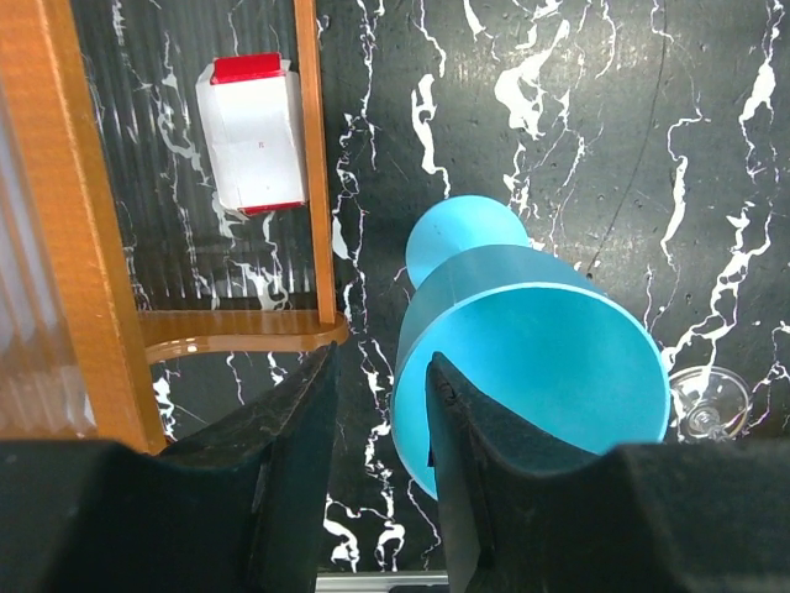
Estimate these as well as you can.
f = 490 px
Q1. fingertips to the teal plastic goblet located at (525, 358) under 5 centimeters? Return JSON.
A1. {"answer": false}

